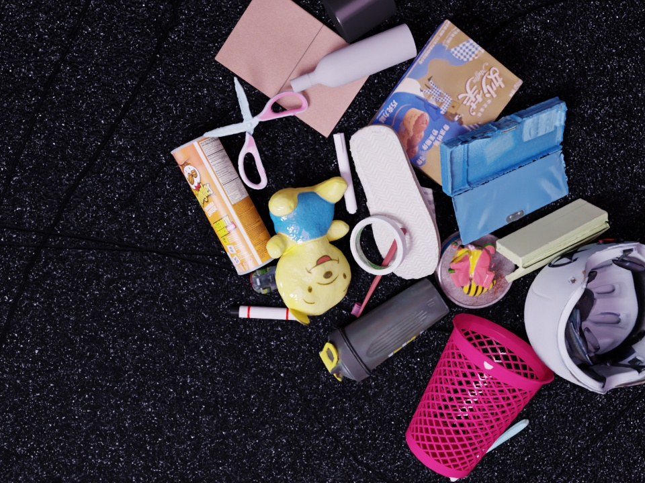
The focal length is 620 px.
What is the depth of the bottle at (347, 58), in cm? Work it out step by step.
Edges: (291, 86), (414, 38)
Physical span across the line of sight ≈ 20.2 cm
Span in pixels = √((414 - 291)² + (86 - 38)²) = 132 px
Distance = focal length · physical span / span in pixels = 620 · 20.2 / 132 = 94.9 cm
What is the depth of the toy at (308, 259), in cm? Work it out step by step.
Edges: (299, 187), (308, 324)
Physical span across the line of sight ≈ 21.8 cm
Span in pixels = √((308 - 299)² + (324 - 187)²) = 137 px
Distance = focal length · physical span / span in pixels = 620 · 21.8 / 137 = 98.7 cm
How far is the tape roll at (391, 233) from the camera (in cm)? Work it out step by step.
Edges: (377, 215), (377, 275)
Physical span across the line of sight ≈ 9.5 cm
Span in pixels = 275 - 215 = 60 px
Distance = focal length · physical span / span in pixels = 620 · 9.5 / 60 = 98.2 cm
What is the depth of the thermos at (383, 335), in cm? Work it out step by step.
Edges: (329, 372), (436, 288)
Physical span across the line of sight ≈ 22.7 cm
Span in pixels = √((436 - 329)² + (372 - 288)²) = 136 px
Distance = focal length · physical span / span in pixels = 620 · 22.7 / 136 = 103.5 cm
